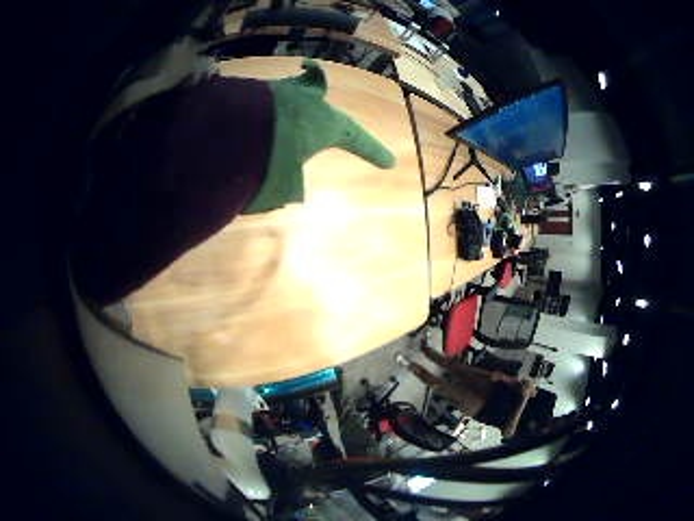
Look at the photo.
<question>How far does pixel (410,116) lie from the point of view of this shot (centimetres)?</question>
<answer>47.9 centimetres</answer>
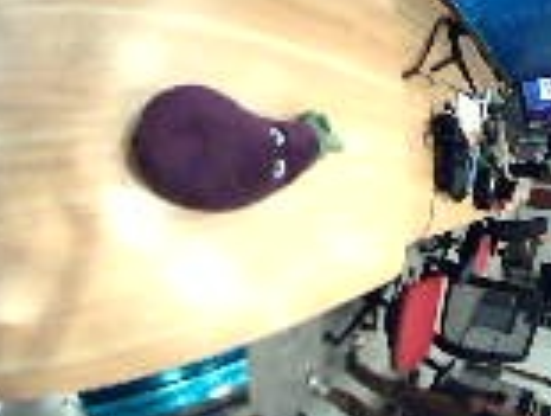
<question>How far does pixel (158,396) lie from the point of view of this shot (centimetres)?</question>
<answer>27.6 centimetres</answer>
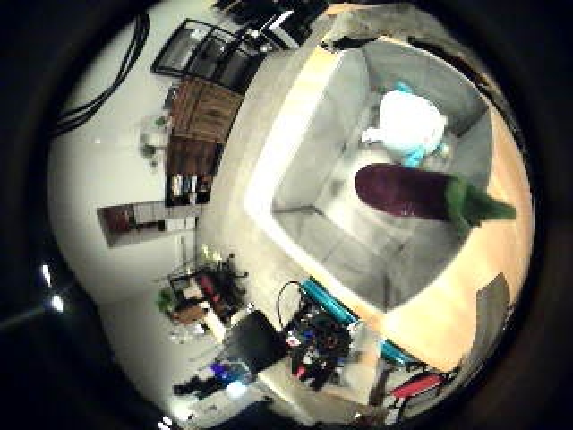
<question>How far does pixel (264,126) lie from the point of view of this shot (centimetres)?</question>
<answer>135.3 centimetres</answer>
